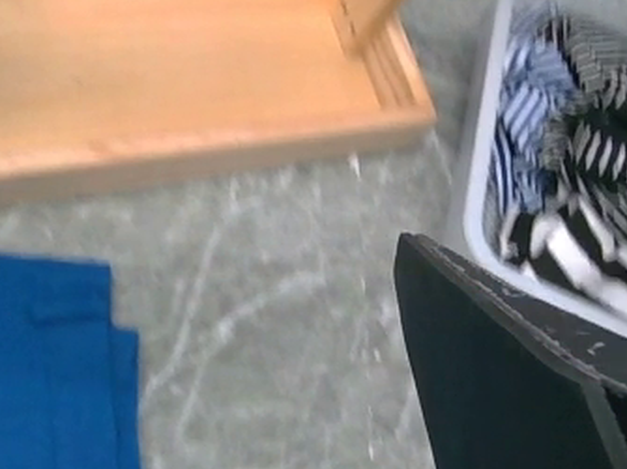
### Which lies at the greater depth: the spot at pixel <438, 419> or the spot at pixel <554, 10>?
The spot at pixel <554, 10>.

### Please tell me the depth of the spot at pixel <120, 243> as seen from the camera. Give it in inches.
About 20.6 in.

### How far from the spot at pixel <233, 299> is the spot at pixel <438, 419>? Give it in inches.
About 16.7 in.

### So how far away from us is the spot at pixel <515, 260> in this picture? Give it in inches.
About 23.4 in.

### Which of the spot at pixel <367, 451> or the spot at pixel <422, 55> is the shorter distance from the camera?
The spot at pixel <367, 451>.

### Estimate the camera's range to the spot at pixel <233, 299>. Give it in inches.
About 21.4 in.

